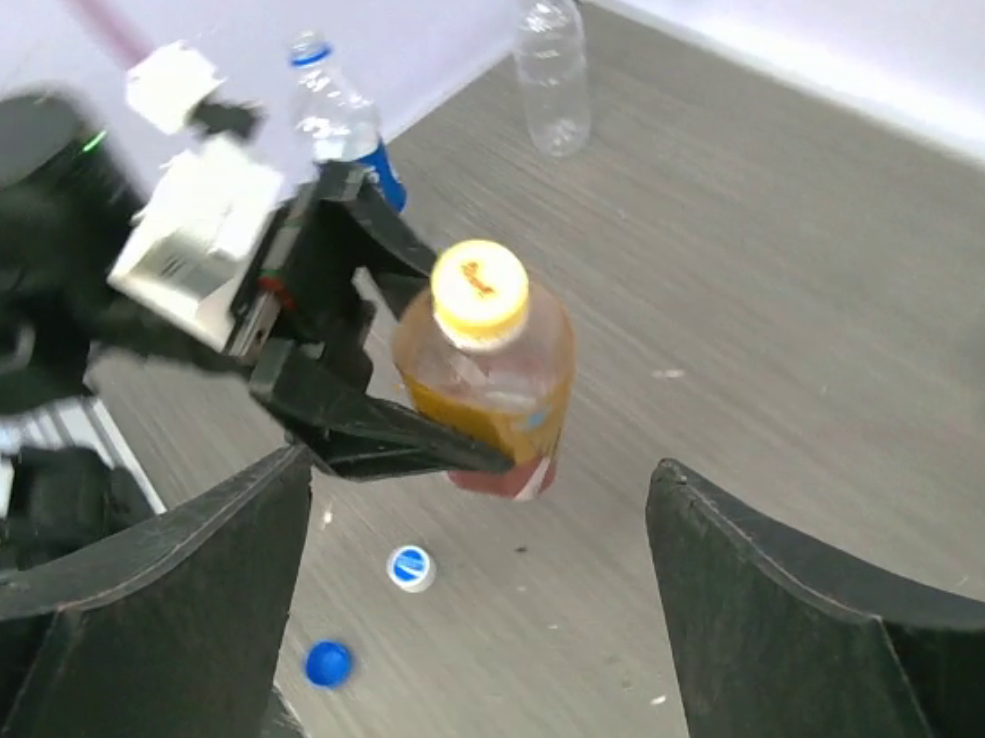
In reality, the blue cap located at x=328, y=661 is 3.3 cm wide.
The yellow cap located at x=479, y=284 has a width of 3.0 cm.
The distance between the lens and the blue cap located at x=328, y=661 is 48.8 cm.
The camera depth at the white cap located at x=410, y=568 is 50.4 cm.
